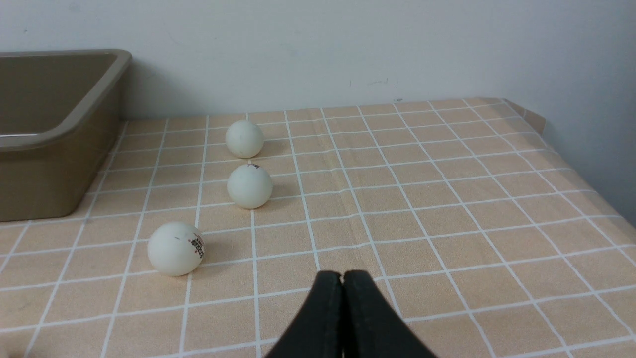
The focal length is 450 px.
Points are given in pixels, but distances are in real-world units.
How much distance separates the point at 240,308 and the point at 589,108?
58.6 cm

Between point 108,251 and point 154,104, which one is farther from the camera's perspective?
point 154,104

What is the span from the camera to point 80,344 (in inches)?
11.34

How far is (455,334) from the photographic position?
292mm

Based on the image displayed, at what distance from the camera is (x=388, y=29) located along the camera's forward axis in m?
0.55

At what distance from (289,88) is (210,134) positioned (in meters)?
0.12

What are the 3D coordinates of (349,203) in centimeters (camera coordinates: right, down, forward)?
(1.9, 1.5, 41.2)

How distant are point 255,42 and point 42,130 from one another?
26.5 centimetres

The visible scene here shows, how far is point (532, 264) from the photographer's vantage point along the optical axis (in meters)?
0.34

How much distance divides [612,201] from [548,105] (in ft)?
0.82

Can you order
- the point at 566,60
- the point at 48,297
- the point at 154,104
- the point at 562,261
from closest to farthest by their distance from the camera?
the point at 48,297
the point at 562,261
the point at 154,104
the point at 566,60

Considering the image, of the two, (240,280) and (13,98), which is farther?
(13,98)

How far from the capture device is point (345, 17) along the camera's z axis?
1.745ft

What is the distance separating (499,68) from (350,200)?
0.32 m

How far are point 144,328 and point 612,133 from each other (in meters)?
0.69

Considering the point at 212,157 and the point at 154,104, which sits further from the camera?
the point at 154,104

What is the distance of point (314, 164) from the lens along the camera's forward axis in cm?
47.0

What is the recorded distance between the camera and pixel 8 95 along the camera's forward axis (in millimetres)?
500

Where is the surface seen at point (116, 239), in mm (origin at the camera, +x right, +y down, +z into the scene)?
(-174, 43, 373)

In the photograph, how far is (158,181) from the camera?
443 millimetres

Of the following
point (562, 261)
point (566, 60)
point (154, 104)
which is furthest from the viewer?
point (566, 60)

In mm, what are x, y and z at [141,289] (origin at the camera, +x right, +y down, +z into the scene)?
(-134, 74, 327)

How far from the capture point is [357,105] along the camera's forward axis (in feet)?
1.96
